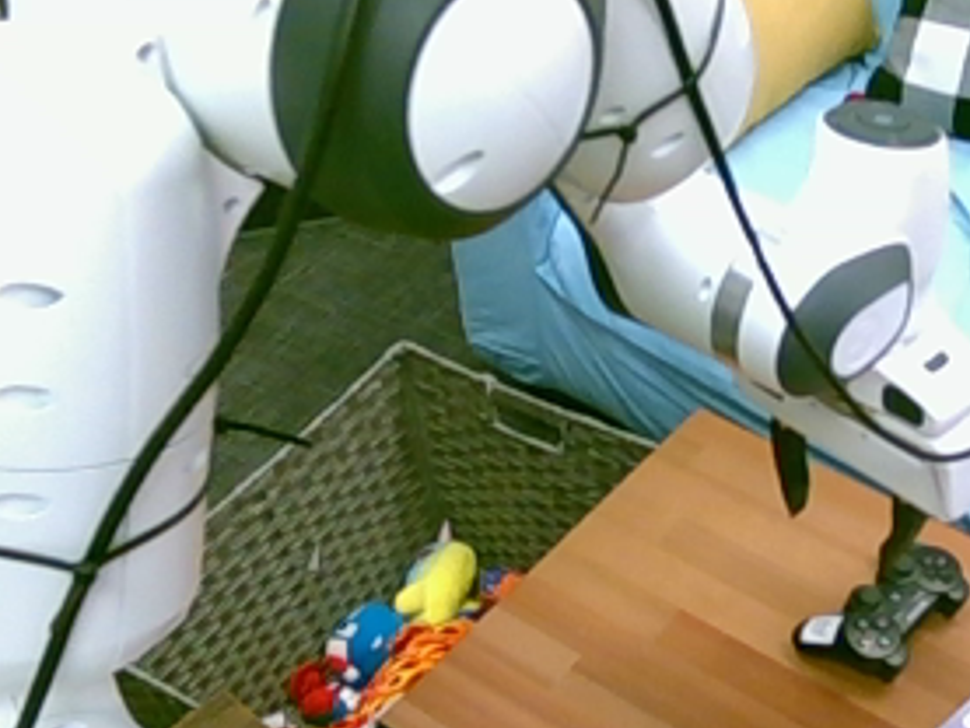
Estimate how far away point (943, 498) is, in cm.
88.2
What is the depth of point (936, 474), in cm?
87.5
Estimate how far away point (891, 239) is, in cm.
76.0
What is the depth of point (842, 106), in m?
0.779
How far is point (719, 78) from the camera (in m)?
0.540
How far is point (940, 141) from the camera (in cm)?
76.3
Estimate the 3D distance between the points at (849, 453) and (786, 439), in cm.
7.1
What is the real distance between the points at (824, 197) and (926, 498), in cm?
23.5
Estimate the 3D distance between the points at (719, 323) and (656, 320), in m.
0.052
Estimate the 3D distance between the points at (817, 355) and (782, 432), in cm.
24.9
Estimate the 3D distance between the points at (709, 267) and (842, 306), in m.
0.078
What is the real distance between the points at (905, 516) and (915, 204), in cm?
24.3
